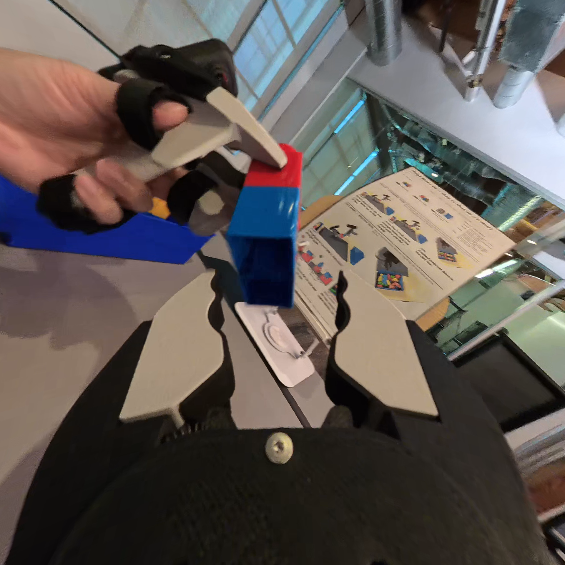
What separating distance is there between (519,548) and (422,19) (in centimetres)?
414.0

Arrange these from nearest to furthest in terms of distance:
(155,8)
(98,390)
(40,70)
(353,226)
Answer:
(98,390), (40,70), (353,226), (155,8)

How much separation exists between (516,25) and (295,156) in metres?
2.731

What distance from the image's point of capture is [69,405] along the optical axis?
22.5cm

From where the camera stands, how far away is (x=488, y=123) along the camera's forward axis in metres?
2.242

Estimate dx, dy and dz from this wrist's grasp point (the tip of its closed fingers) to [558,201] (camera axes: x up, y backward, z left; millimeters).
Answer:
(674, -1844, -2319)

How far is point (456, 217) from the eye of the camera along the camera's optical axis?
50.5 centimetres

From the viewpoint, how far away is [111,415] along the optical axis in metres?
0.060

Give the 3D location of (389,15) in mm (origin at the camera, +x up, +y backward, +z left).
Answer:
(2583, -2290, -1034)

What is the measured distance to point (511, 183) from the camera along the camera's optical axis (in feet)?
9.535

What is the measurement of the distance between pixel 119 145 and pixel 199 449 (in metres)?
0.202

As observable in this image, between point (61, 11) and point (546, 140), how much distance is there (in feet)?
12.774

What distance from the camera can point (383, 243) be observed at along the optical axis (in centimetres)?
47.0

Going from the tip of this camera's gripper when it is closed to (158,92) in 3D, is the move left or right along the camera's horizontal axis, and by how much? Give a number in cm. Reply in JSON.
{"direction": "left", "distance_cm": 6.6}

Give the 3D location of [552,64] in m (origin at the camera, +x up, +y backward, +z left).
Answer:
(1.883, -2.049, -2.331)

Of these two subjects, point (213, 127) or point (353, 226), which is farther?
point (353, 226)

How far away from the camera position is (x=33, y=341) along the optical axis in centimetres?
24.1

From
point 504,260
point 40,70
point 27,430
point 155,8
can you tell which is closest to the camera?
point 40,70

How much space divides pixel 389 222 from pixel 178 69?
0.453 meters

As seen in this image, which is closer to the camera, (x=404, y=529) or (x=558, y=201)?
(x=404, y=529)

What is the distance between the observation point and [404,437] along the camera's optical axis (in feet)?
0.182

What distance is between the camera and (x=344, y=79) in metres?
3.013

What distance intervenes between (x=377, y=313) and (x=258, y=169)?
0.329ft

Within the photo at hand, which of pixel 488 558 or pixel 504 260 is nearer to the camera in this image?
pixel 488 558

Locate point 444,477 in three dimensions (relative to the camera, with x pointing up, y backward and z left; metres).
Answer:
(-0.038, -0.046, -0.032)

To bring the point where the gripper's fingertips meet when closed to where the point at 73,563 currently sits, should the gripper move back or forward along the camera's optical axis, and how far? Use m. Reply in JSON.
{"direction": "back", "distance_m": 0.109}

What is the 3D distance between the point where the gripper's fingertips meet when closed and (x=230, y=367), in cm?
7.9
